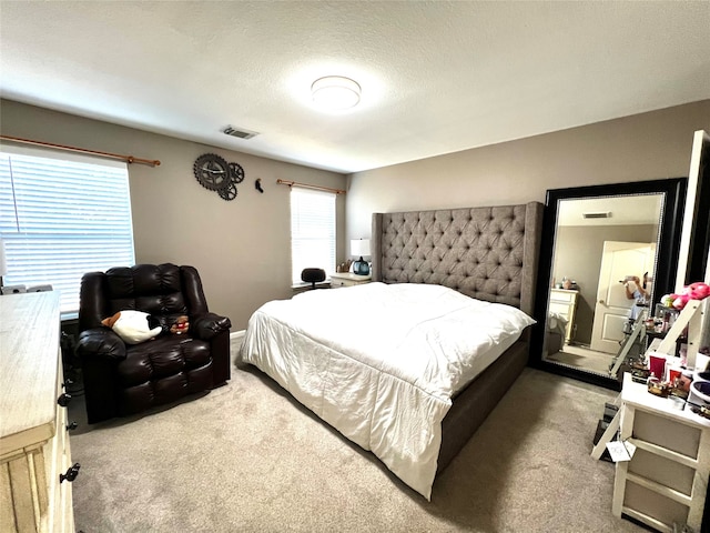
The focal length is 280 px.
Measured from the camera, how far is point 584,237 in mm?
2561

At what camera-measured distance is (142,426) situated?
77.7 inches

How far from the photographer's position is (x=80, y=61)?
1.67m

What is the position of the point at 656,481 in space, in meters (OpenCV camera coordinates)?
(1.38, 0.98, 1.30)

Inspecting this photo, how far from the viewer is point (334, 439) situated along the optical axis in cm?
188

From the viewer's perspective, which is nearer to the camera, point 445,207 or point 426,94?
point 426,94

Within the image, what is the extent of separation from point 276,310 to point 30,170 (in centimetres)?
230

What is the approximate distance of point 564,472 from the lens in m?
1.62

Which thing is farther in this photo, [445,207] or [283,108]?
[445,207]

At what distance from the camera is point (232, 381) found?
2590mm

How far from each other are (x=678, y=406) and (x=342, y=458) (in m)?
1.66

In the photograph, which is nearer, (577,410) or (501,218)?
(577,410)

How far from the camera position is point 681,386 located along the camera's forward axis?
1301mm

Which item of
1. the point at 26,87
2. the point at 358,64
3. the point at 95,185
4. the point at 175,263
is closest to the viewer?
the point at 358,64

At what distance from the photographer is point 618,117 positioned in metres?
2.33

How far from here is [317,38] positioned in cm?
146

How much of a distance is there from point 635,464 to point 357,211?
386 cm

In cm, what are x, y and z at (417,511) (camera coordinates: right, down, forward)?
(31, 120, 139)

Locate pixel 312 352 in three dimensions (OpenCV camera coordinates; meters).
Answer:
(-0.31, 0.63, 2.09)

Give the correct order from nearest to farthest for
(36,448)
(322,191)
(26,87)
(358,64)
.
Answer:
(36,448), (358,64), (26,87), (322,191)

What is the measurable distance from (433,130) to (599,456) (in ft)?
8.89

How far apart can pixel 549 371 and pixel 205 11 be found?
3.71 metres

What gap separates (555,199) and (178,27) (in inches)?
122
